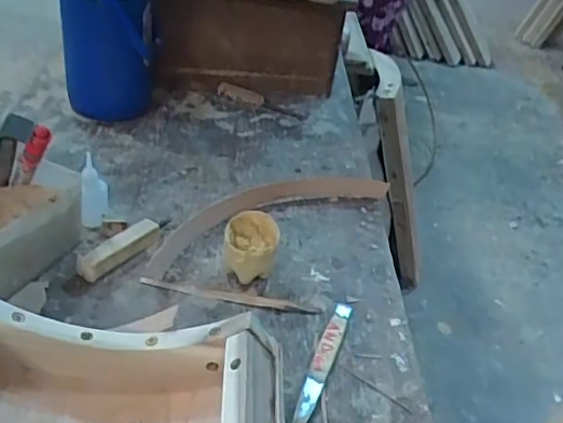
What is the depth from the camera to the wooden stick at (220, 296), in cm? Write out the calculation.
Edge pixels: (139, 282), (322, 311)
True size parallel to the image plane ≈ 18.6 cm
Apparent size = √((322 − 139)² + (311 − 282)²) = 185 px
Focal length ≈ 600 px
Depth = focal length × true size / apparent size = 600 × 18.6 / 185 = 60.3 cm
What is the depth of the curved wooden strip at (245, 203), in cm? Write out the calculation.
Edge pixels: (144, 271), (386, 183)
True size parallel to the image plane ≈ 30.4 cm
Apparent size = √((386 − 144)² + (271 − 183)²) = 258 px
Depth = focal length × true size / apparent size = 600 × 30.4 / 258 = 70.7 cm
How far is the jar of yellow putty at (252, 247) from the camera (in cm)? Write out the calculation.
Edge pixels: (247, 210), (246, 284)
True size parallel to the image plane ≈ 7.8 cm
Apparent size = √((247 − 246)² + (284 − 210)²) = 74 px
Depth = focal length × true size / apparent size = 600 × 7.8 / 74 = 63.2 cm
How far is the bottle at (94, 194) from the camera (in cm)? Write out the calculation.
Edge pixels: (89, 151), (89, 228)
True size parallel to the image plane ≈ 8.3 cm
Apparent size = 228 − 151 = 77 px
Depth = focal length × true size / apparent size = 600 × 8.3 / 77 = 64.7 cm
